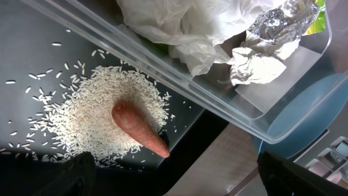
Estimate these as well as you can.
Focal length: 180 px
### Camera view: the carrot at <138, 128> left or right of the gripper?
Left

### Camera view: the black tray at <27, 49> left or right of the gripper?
Left

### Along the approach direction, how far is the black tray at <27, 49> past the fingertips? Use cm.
Approximately 7.4 centimeters

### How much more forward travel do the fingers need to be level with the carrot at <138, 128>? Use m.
Approximately 0.086 meters

